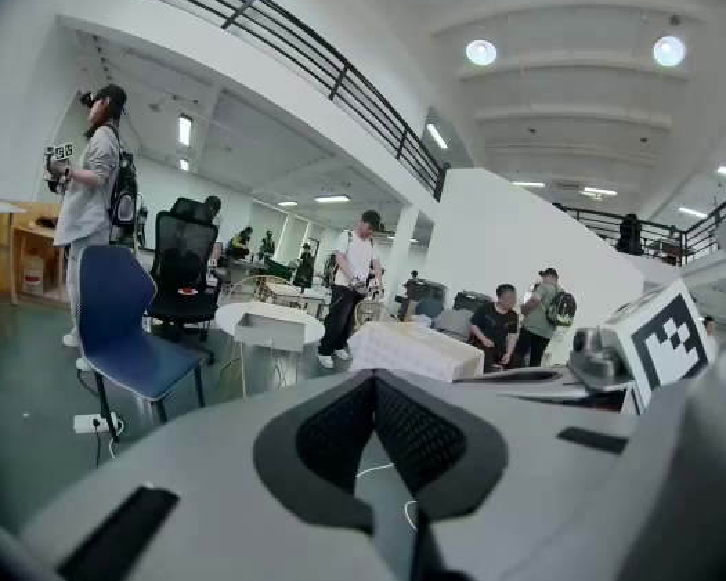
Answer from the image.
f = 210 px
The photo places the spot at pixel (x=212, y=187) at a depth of sixteen feet.
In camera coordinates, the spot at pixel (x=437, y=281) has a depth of thirteen feet.
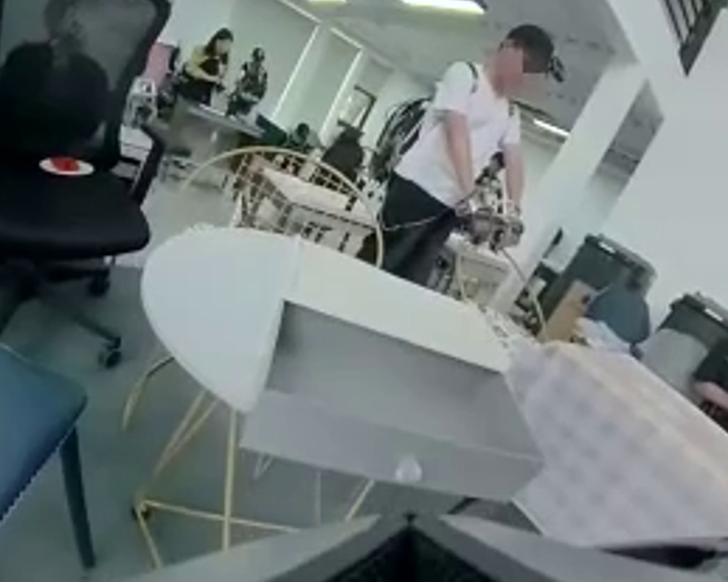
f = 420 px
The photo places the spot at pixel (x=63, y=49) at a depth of three feet.
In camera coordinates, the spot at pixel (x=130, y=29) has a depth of four feet.
